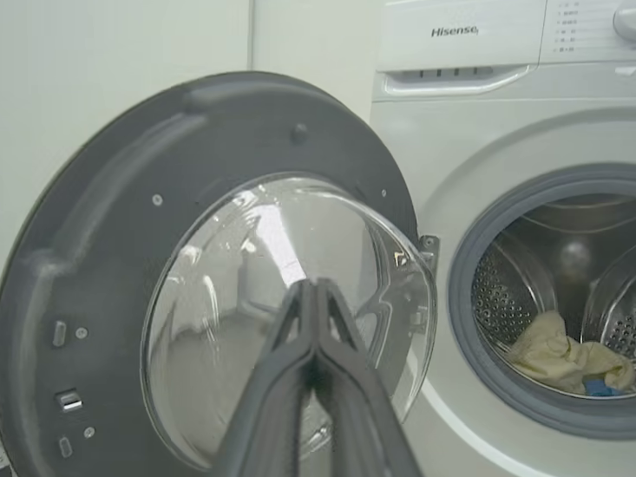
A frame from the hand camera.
Prompt: For this image, determine the depth of the surface at x=309, y=184. Report lengths in centimeters.
Response: 34.6

Prompt: Identify whichever of the surface at x=155, y=418 and the surface at x=521, y=428 lies farther from the camera.
Response: surface at x=521, y=428

Prompt: Distance of the surface at x=490, y=206 relative to the surface at x=109, y=69, in centimeters?
Response: 86.2

